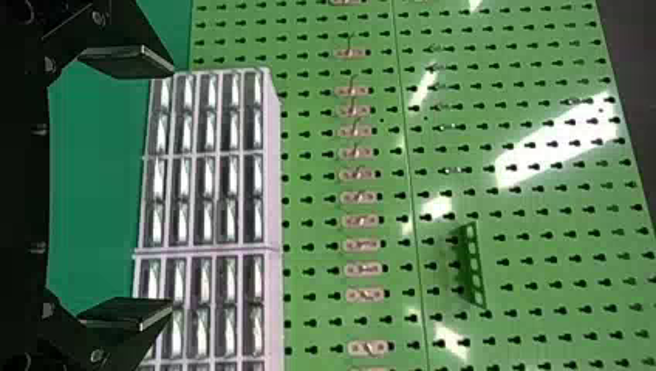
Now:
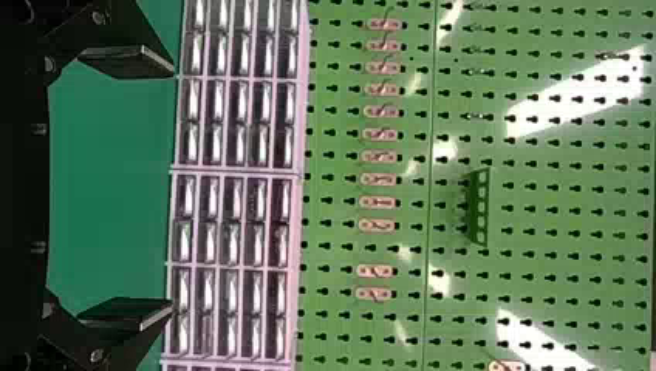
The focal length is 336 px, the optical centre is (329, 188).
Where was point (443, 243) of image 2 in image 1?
[439, 308]
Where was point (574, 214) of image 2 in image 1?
[575, 262]
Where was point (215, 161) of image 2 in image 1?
[182, 241]
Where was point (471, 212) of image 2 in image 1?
[464, 271]
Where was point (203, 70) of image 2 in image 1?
[169, 150]
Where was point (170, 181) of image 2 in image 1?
[133, 267]
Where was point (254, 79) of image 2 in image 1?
[220, 154]
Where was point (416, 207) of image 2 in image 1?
[406, 271]
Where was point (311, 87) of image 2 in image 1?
[284, 156]
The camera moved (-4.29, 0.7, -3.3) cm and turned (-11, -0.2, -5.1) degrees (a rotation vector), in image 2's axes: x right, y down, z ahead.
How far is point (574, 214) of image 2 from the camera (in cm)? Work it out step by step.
Match in image 1: (575, 262)
Lens distortion: small
Without the rotation = (575, 262) rotated by (11, 0.2, 5.1) degrees = (565, 217)
Disparity in x = 565 - 574 = -9 px, too small to triangulate
Depth ≈ 72.9 cm
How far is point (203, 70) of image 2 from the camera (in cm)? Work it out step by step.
Match in image 1: (169, 150)
Lens distortion: small
Without the rotation = (169, 150) rotated by (11, 0.2, 5.1) degrees = (170, 68)
Disparity in x = 170 - 203 = -33 px
Pixels from centre = 170 - 329 = -159 px
Depth = (focal length × move right - pixels from centre × move ahead) / disparity = (336 × (-4.29) - (-159) × (-3.3)) / (-33) = (-1441.44 - 524.7) / (-33) = -1966.14 / (-33) = 59.6 cm
